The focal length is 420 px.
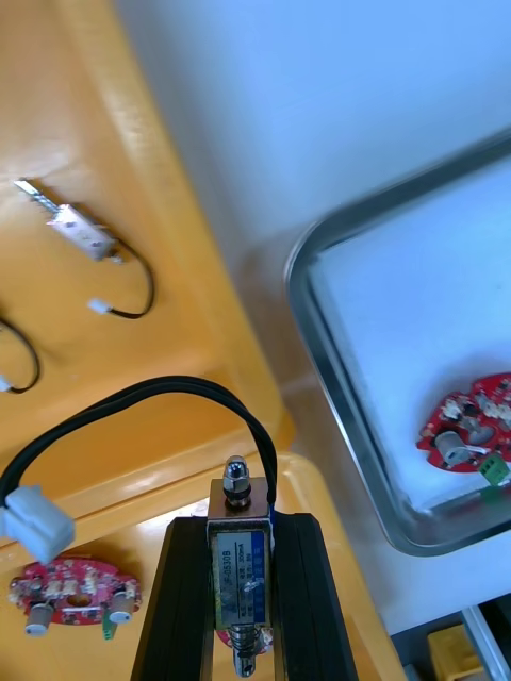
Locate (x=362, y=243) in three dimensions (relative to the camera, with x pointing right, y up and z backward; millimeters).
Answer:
(66, 49, -237)

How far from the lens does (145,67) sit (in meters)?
0.201

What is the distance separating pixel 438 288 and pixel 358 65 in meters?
0.130

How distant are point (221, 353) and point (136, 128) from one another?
9.4 centimetres

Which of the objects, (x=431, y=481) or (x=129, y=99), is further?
(x=431, y=481)

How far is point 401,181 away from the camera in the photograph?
0.224 meters

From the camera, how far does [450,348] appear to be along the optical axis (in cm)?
26.5

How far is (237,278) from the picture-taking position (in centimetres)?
24.1

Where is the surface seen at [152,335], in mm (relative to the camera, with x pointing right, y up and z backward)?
(-55, -3, -249)

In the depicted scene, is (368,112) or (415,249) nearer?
(368,112)

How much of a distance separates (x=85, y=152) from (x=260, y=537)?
0.198 meters

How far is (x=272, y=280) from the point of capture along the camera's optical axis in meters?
0.243

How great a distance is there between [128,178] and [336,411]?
0.173 metres

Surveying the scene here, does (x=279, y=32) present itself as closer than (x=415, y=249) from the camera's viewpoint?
Yes

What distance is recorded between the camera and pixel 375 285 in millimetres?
246

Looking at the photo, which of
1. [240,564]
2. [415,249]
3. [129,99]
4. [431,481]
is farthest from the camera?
[431,481]

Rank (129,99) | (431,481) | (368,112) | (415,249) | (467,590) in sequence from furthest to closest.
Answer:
(467,590), (431,481), (415,249), (368,112), (129,99)

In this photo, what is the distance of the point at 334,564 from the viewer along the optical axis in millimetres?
242

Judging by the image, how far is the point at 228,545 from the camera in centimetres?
9.2

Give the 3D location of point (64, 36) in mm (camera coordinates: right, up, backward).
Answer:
(-84, 136, -191)

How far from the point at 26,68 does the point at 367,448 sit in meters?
0.279

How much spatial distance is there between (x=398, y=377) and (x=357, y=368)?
0.096 feet

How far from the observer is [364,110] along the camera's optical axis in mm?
214
